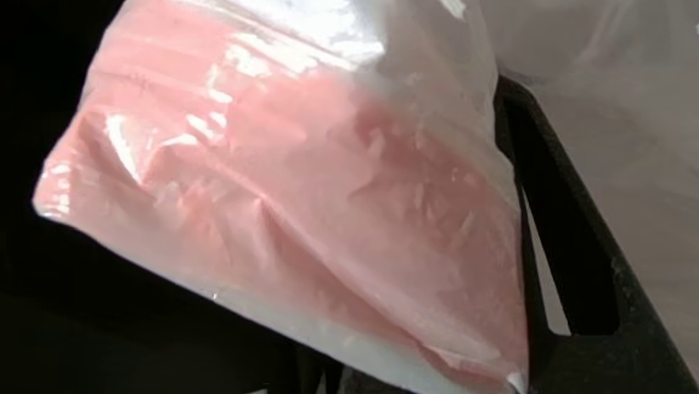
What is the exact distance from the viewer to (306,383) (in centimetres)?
38.4

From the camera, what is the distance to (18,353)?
28.1 centimetres

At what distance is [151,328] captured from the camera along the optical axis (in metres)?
0.303

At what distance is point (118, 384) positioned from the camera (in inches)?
12.97

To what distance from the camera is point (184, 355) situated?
322 millimetres

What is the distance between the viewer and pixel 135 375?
32.2 cm

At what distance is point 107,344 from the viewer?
0.949ft

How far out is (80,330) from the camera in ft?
0.901
